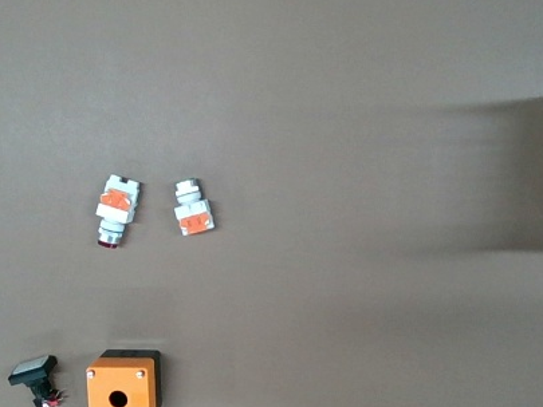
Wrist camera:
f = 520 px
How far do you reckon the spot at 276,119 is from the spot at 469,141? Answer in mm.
Somewhere around 226 mm.
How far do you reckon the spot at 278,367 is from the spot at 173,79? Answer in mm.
Somewhere around 370 mm.
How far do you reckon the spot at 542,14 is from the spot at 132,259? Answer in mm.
Somewhere around 553 mm.
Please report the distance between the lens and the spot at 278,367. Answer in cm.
The depth is 63.3 cm.
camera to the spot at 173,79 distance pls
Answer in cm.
I'd estimate 61.8 cm.
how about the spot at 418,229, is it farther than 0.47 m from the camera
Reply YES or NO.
YES
